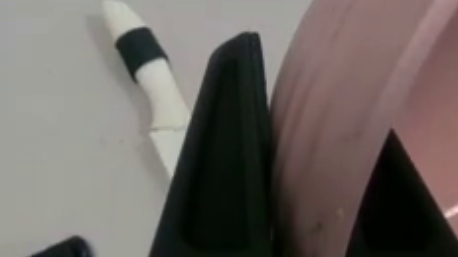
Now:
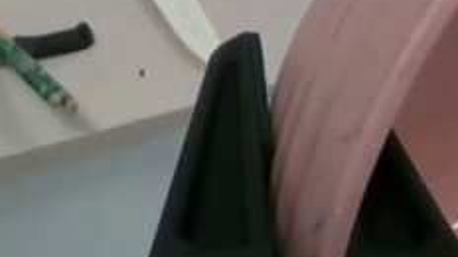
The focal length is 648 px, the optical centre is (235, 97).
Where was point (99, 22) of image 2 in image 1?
[98, 221]
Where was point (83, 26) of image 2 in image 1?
[78, 243]
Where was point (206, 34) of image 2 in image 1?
hidden
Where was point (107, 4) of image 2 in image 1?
[107, 185]
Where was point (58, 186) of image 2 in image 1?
out of view
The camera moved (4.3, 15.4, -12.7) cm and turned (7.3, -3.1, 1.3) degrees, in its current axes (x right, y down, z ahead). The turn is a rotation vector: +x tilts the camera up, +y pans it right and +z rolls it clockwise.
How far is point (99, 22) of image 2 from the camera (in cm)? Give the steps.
In image 1: (98, 221)
Lens distortion: small
With the camera's turn undone = (98, 221) rotated by (-7.3, 3.1, -1.3) degrees = (134, 310)
Parallax in y = 310 - 22 = 288 px
Pixels from centre = 310 - 97 = 213 px
Depth = (focal length * move down - pixels from centre * move ahead) / parallax = (648 * 15.4 - 213 * (-12.7)) / 288 = (9979.2 - (-2705.1)) / 288 = 12684.3 / 288 = 44.0 cm
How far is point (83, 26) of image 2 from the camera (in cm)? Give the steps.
In image 1: (78, 243)
Lens distortion: small
With the camera's turn undone = (78, 243) rotated by (-7.3, 3.1, -1.3) degrees = (114, 334)
Parallax in y = 334 - 26 = 308 px
Pixels from centre = 334 - 97 = 237 px
Depth = (focal length * move down - pixels from centre * move ahead) / parallax = (648 * 15.4 - 237 * (-12.7)) / 308 = (9979.2 - (-3009.9)) / 308 = 12989.1 / 308 = 42.2 cm
